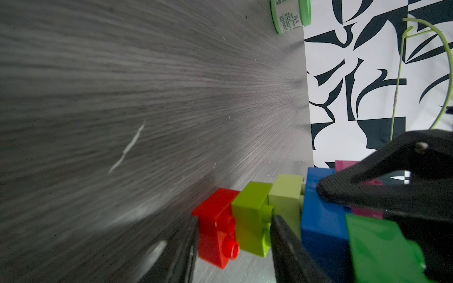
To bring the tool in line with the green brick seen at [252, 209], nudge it right.
